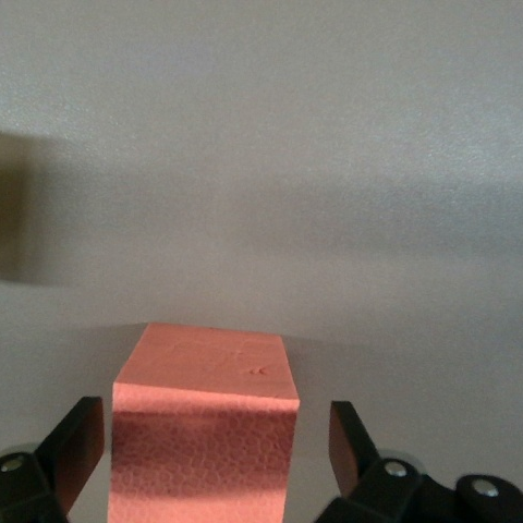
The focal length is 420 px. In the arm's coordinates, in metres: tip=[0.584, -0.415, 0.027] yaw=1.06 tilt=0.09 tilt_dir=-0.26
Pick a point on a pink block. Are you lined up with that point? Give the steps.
Pink block: pixel (207, 397)
Where the gripper would land: (216, 425)
Gap right in the image ≈ -0.001 m
Gap up in the image ≈ 0.027 m
Image right, in the arm's axes = (cos(yaw), sin(yaw)) = (cos(1.06), sin(1.06)) = (0.489, 0.872)
Image up, in the arm's axes = (-sin(yaw), cos(yaw)) = (-0.872, 0.489)
Move = gap right × image right + gap up × image up = -0.001 × (0.489, 0.872) + 0.027 × (-0.872, 0.489) = (-0.024, 0.012) m
Target = tip + move = (0.584, -0.415) + (-0.024, 0.012) = (0.560, -0.403) m
Length of the move = √((-0.024)² + 0.012²) = 0.027 m
Lined up (within 0.02 m)? 0.027 ≥ 0.02, so no
